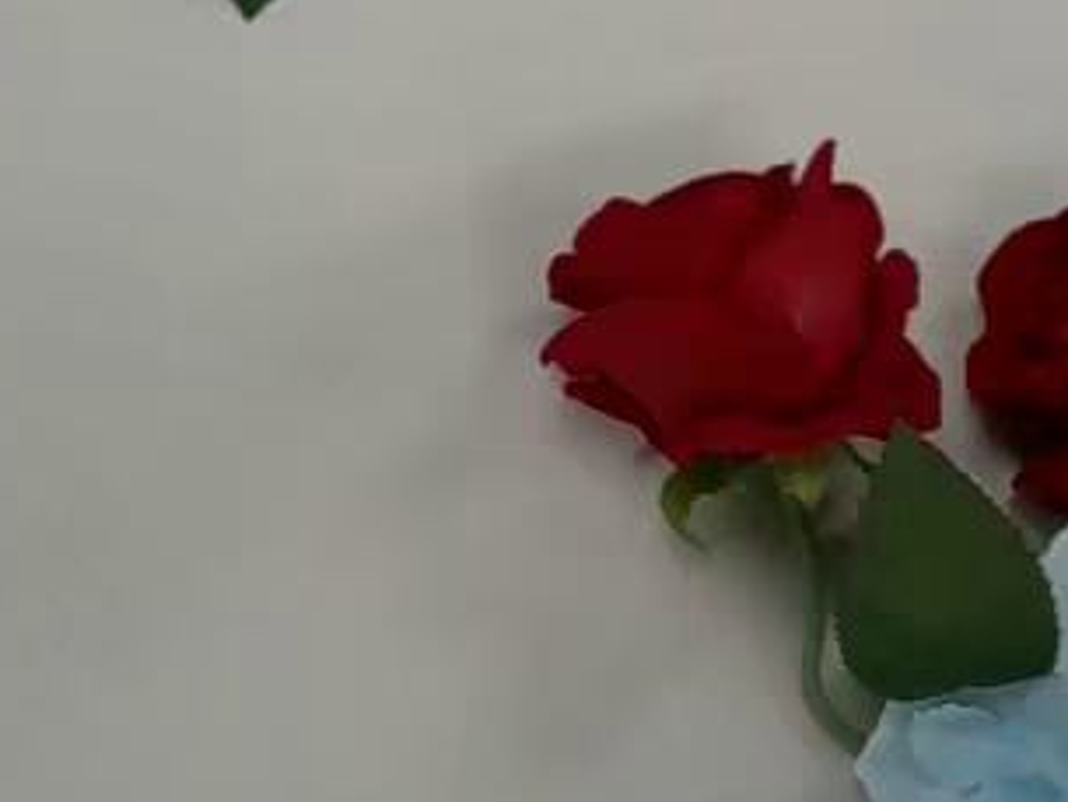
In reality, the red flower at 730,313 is 0.061 meters wide.
